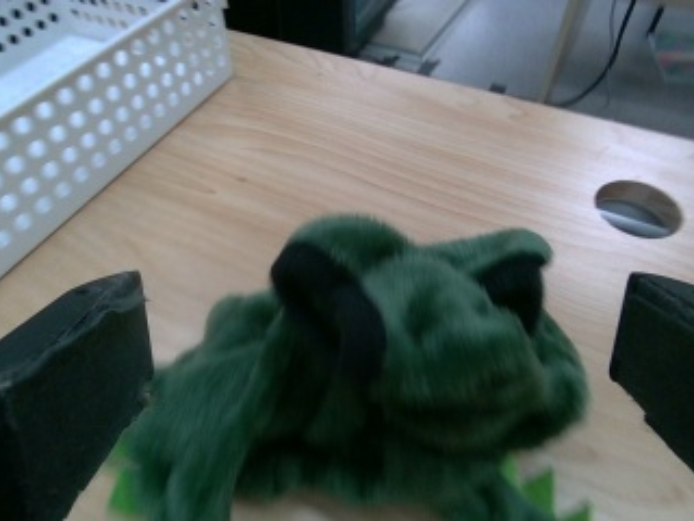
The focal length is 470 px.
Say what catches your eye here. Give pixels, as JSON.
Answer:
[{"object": "green plush toy", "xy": [393, 359]}]

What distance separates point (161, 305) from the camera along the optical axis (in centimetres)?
26.1

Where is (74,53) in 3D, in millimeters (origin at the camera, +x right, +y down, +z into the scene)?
(-256, -195, 438)

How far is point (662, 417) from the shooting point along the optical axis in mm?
76

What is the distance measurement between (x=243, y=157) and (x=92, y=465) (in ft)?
0.959

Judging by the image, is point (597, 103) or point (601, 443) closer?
point (601, 443)

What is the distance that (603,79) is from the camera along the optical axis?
151.7 cm

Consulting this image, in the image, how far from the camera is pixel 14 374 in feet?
0.181

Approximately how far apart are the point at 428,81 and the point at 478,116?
0.196ft

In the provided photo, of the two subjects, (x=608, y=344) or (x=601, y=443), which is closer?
(x=601, y=443)

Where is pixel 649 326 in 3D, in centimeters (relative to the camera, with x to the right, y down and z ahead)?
(5.0, 1.1, 7.8)

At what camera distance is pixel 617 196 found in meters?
0.302

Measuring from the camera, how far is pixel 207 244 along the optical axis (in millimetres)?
288

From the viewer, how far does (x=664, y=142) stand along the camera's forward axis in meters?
0.333

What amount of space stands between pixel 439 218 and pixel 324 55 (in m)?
0.220

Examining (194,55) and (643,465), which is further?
(194,55)

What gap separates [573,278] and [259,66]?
12.33 inches

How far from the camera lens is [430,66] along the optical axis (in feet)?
5.284
